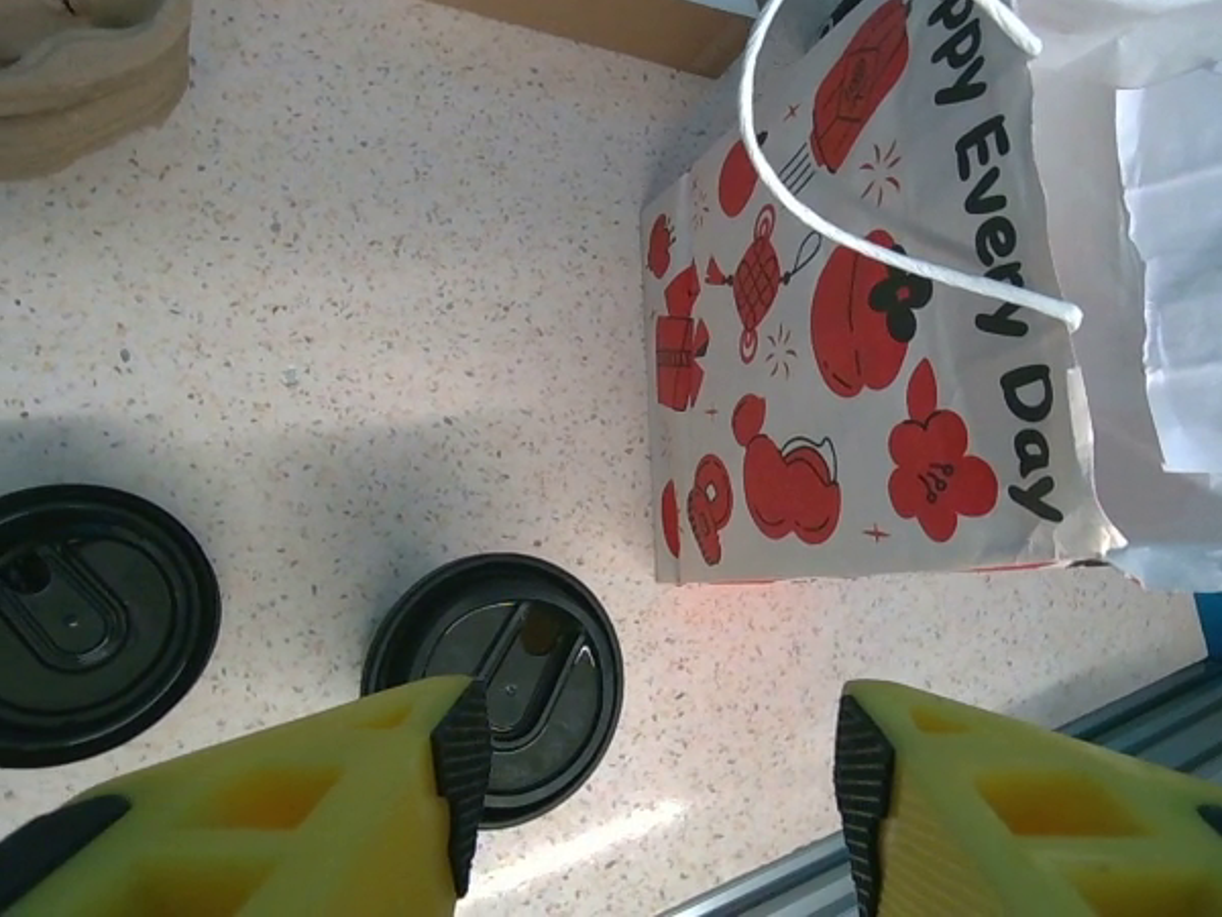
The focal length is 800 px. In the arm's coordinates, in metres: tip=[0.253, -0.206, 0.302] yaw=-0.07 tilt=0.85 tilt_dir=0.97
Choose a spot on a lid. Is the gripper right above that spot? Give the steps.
Lid: pixel (106, 589)
Spot straight below the gripper: (376, 650)
Offset right in the picture ≈ -0.082 m
Offset up in the picture ≈ 0.019 m
Picture right, in the arm's axes = (cos(yaw), sin(yaw)) = (cos(-0.07), sin(-0.07)) = (0.998, -0.070)
Picture up, in the arm's axes = (-sin(yaw), cos(yaw)) = (0.070, 0.998)
Move = offset right * picture right + offset up * picture up = -0.082 * (0.998, -0.070) + 0.019 * (0.070, 0.998) = (-0.081, 0.025) m
Goal = tip + move = (0.253, -0.206) + (-0.081, 0.025) = (0.172, -0.181) m
Length of the move = sqrt((-0.081)^2 + 0.025^2) = 0.085 m
Lined up (within 0.02 m)? 0.085 >= 0.02, so no
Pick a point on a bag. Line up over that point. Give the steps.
Bag: pixel (866, 416)
Spot straight below the gripper: (376, 650)
Offset right in the picture ≈ 0.142 m
Offset up in the picture ≈ 0.078 m
Picture right, in the arm's axes = (cos(yaw), sin(yaw)) = (cos(-0.07), sin(-0.07)) = (0.998, -0.070)
Picture up, in the arm's axes = (-sin(yaw), cos(yaw)) = (0.070, 0.998)
Move = offset right * picture right + offset up * picture up = 0.142 * (0.998, -0.070) + 0.078 * (0.070, 0.998) = (0.147, 0.068) m
Goal = tip + move = (0.253, -0.206) + (0.147, 0.068) = (0.400, -0.138) m
Length of the move = sqrt(0.147^2 + 0.068^2) = 0.162 m
Lined up before the move (within 0.02 m)? 0.162 >= 0.02, so no
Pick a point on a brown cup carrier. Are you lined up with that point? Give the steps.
Brown cup carrier: pixel (92, 11)
Spot straight below the gripper: (376, 650)
Offset right in the picture ≈ -0.112 m
Offset up in the picture ≈ 0.229 m
Picture right, in the arm's axes = (cos(yaw), sin(yaw)) = (cos(-0.07), sin(-0.07)) = (0.998, -0.070)
Picture up, in the arm's axes = (-sin(yaw), cos(yaw)) = (0.070, 0.998)
Move = offset right * picture right + offset up * picture up = -0.112 * (0.998, -0.070) + 0.229 * (0.070, 0.998) = (-0.096, 0.236) m
Goal = tip + move = (0.253, -0.206) + (-0.096, 0.236) = (0.157, 0.030) m
Length of the move = sqrt((-0.096)^2 + 0.236^2) = 0.255 m
Lined up (within 0.02 m)? 0.255 >= 0.02, so no
